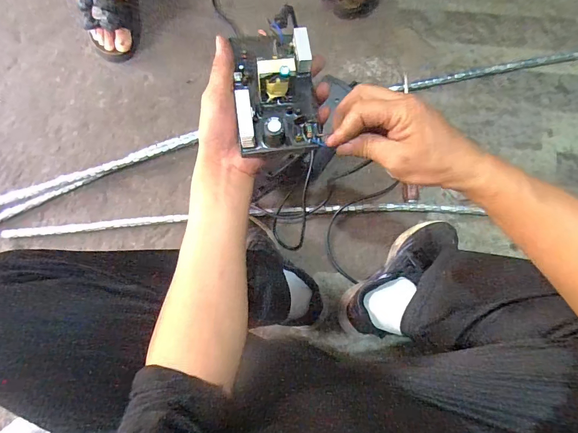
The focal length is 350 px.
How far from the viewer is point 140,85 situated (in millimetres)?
724

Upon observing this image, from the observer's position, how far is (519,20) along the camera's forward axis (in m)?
0.725

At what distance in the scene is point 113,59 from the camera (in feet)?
2.323

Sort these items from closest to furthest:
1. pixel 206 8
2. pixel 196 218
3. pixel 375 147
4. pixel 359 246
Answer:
pixel 375 147, pixel 196 218, pixel 359 246, pixel 206 8

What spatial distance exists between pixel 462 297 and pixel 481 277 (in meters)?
0.037

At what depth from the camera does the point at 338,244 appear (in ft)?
2.203

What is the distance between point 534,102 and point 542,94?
0.020 m

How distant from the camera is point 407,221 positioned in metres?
0.675

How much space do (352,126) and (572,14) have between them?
2.407 feet

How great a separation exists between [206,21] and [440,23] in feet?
1.597

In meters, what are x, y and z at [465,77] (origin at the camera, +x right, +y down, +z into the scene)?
(0.346, -0.271, 0.684)

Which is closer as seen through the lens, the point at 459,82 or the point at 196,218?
the point at 196,218

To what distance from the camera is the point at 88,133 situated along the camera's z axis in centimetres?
71.3

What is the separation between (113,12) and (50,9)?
17.4cm

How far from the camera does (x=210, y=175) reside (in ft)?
1.141

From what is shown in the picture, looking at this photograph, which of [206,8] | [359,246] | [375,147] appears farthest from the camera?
[206,8]

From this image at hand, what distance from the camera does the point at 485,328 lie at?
435 mm

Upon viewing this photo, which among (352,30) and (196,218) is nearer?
(196,218)

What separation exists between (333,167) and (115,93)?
0.468 m

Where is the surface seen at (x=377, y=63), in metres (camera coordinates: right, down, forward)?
(0.184, -0.317, 0.723)

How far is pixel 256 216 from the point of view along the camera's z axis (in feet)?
2.194

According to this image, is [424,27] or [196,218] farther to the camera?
[424,27]

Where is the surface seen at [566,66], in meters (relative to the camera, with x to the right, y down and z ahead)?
(0.557, -0.302, 0.703)
